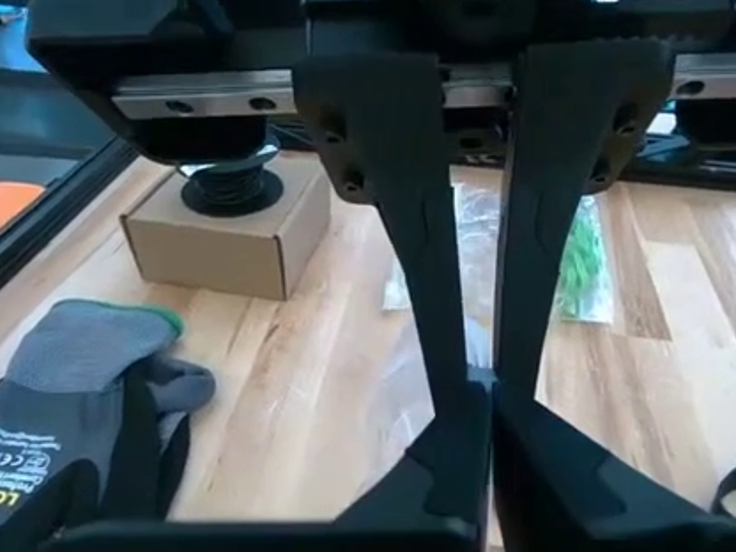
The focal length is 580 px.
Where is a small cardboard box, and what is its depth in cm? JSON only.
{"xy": [225, 229], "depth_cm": 35.8}
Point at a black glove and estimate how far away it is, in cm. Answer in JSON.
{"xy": [46, 434], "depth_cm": 28.0}
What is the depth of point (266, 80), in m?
0.131
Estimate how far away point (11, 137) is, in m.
1.541
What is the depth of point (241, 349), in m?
0.351
